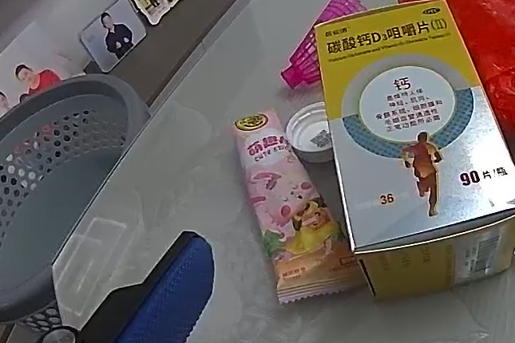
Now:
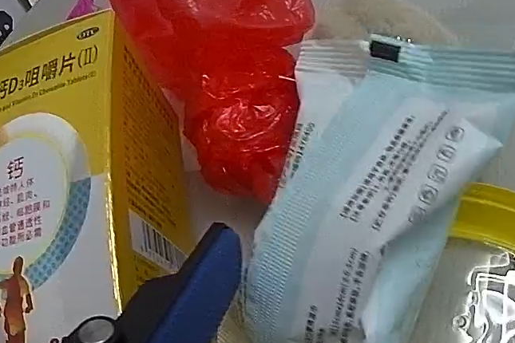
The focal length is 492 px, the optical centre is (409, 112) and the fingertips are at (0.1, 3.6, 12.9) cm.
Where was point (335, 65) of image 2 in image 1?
out of view
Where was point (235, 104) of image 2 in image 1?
[511, 75]
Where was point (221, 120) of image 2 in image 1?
[504, 84]
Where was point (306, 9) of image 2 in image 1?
out of view
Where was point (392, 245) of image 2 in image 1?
out of view
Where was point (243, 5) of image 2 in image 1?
[511, 14]
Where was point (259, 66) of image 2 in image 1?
out of view
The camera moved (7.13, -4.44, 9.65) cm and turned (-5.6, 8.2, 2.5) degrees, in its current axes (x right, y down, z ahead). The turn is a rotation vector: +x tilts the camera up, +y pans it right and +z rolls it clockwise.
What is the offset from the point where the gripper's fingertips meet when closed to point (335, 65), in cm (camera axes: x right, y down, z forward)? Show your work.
In image 1: out of view, so can't triangulate
Depth ≈ 13.8 cm
Right of the camera = (x − centre x) × depth / focal length = (335 − 409) × 13.8 / 492 = -2.1 cm
Down from the camera = (y − centre y) × depth / focal length = (65 − 112) × 13.8 / 492 = -1.3 cm
From the fingertips = (right, down, depth) − fingertips = (-2.1, -1.3, 13.8) − (0.1, 3.6, 12.9) = (-2.2, -4.9, 0.9) cm
Would the fingertips close on that exact spot? no
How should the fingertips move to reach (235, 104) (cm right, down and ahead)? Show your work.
In image 1: (511, 75)
Lens distortion: small
With the camera's turn undone = (511, 75) rotated by (5.6, -8.2, -2.5) degrees = (437, 24)
Shift in x = 437 − 235 = 202 px
Pixels from centre = 437 − 409 = 28 px
Depth = (focal length × move right − pixels from centre × move ahead) / shift = (492 × 7.13 − 28 × 9.65) / 202 = (3507.96 − 270.2) / 202 = 3237.76 / 202 = 16.0 cm
Right of the camera ≈ -5.9 cm
Down from the camera ≈ -0.3 cm
From the fingertips = (right, down, depth) − fingertips = (-5.9, -0.3, 16.0) − (0.1, 3.6, 12.9) = (-6.0, -3.9, 3.1) cm
Would the fingertips close on that exact spot? no
